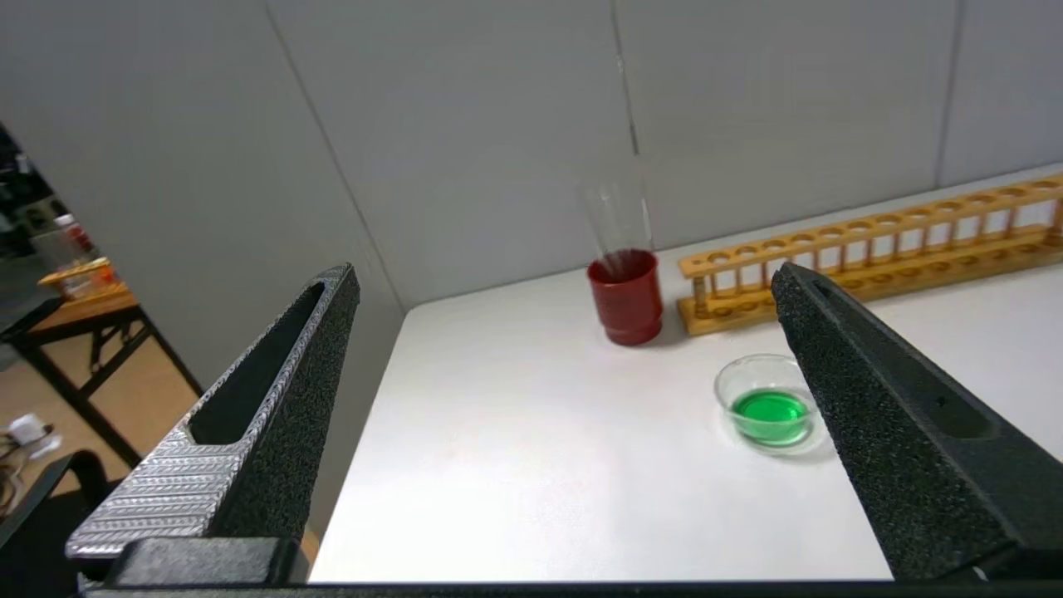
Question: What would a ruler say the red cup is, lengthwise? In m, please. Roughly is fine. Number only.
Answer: 0.10

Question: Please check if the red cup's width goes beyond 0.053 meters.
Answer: yes

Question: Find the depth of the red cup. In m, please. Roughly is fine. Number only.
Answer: 0.58

